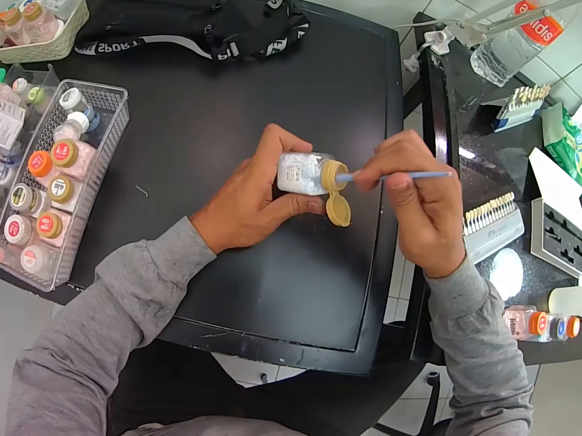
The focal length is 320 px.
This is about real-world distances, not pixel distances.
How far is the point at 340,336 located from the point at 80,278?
0.35 m

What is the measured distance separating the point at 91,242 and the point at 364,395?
52.8 centimetres

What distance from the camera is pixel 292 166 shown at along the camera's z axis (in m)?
0.30

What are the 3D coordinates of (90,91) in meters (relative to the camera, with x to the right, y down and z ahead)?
(-0.264, -0.174, 0.336)

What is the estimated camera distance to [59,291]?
317 millimetres

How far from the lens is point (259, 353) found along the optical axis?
1.178ft

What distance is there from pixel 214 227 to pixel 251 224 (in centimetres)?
3.7

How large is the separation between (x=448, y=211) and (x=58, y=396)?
0.38 m

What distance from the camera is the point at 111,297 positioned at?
277mm

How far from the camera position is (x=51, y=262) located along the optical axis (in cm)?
27.3

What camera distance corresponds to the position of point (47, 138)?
1.036 feet

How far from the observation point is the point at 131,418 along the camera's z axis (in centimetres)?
39.0

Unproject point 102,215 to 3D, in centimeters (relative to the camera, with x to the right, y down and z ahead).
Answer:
(-25.6, -0.4, 37.8)

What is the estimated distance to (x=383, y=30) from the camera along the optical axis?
519mm

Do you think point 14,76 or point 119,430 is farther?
point 119,430

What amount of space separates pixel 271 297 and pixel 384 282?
0.505 feet

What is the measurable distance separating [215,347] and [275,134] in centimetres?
25.3

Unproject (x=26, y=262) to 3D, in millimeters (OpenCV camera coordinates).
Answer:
(-286, 50, 253)

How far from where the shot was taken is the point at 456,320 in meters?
0.28
